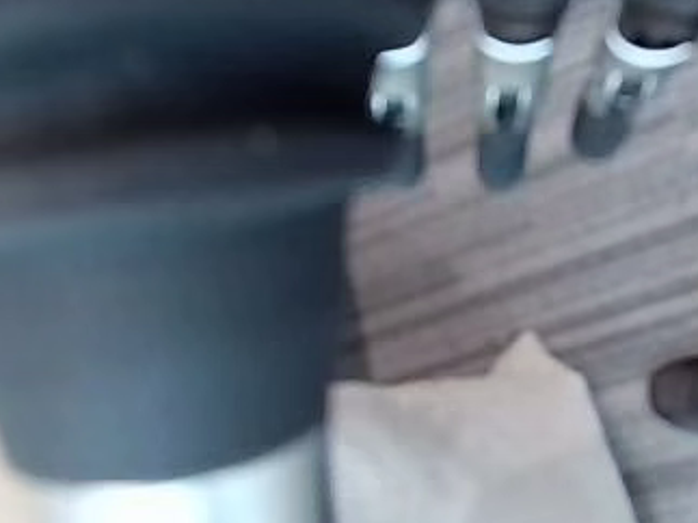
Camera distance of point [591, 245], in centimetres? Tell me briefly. The depth of point [591, 245] is 55.5 centimetres.
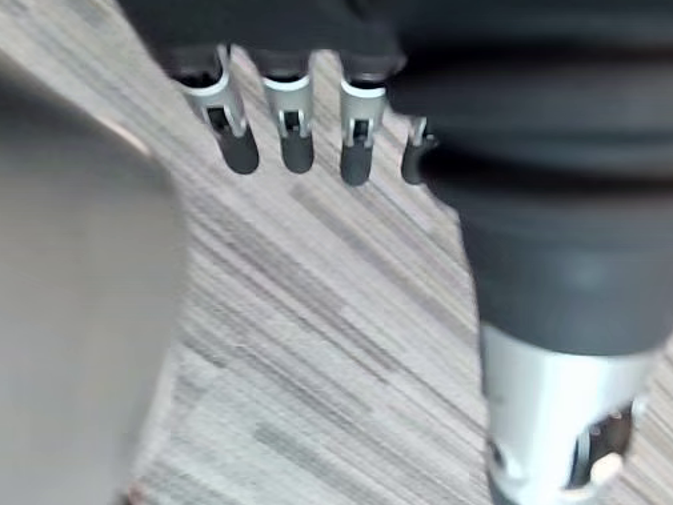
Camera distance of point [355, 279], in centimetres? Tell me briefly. The depth of point [355, 279] is 67.6 centimetres.
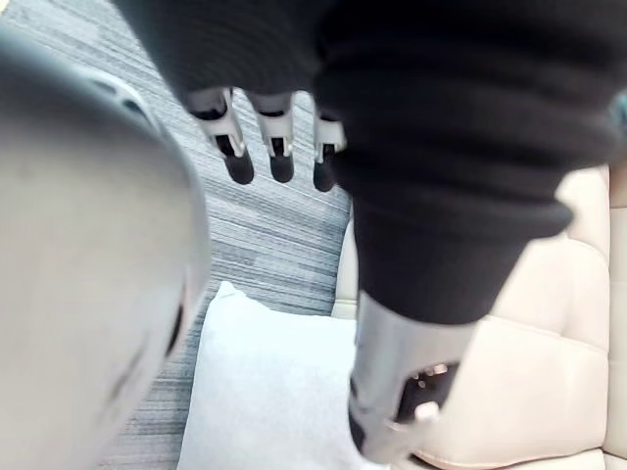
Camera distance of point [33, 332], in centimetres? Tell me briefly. The depth of point [33, 332] is 7.4 centimetres.
